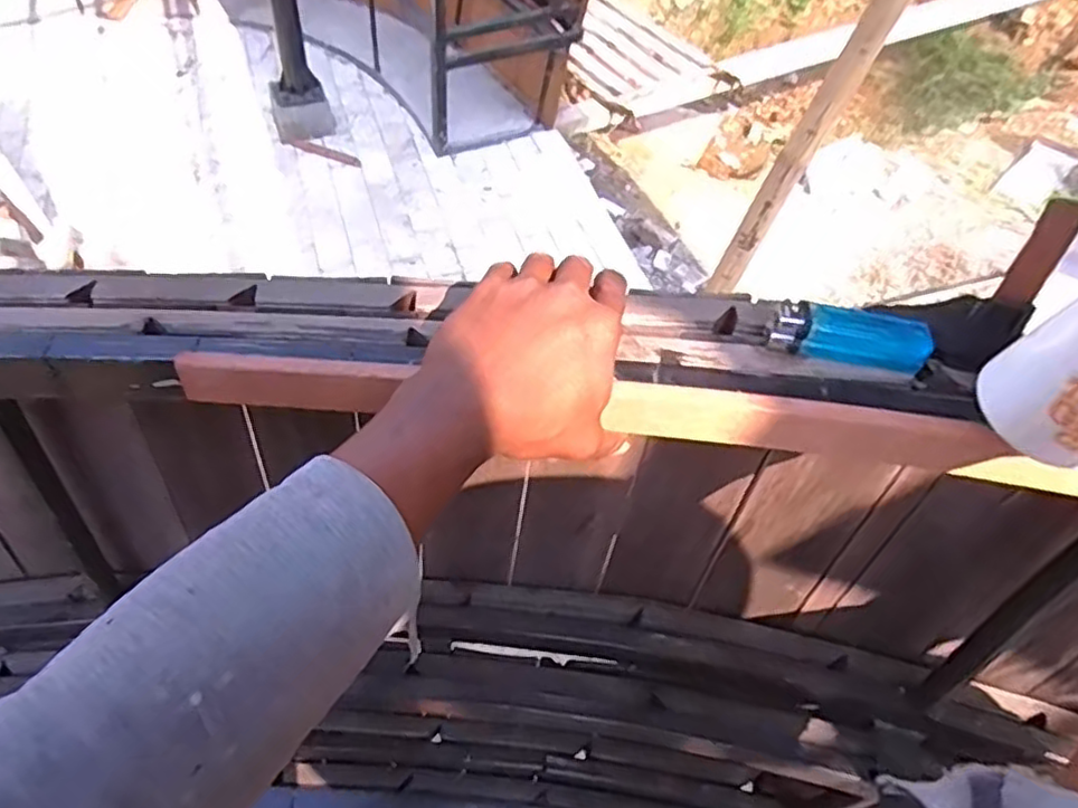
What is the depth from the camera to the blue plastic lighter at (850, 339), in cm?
39.7
